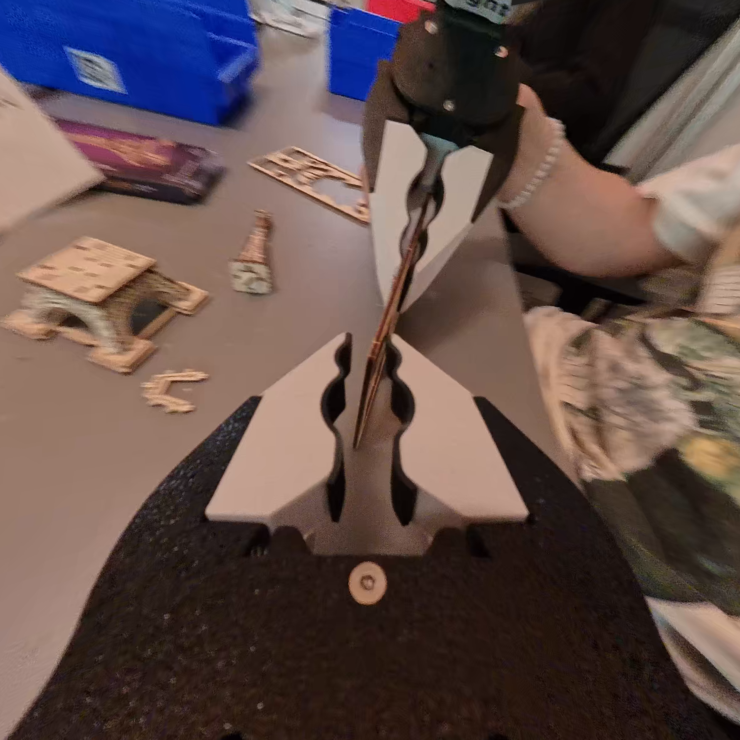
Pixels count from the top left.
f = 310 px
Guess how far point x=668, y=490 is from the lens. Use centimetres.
20.8 centimetres
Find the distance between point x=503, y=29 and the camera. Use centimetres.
17.1 centimetres
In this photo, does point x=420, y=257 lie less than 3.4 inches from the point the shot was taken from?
no
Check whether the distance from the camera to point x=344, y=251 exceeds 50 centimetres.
no
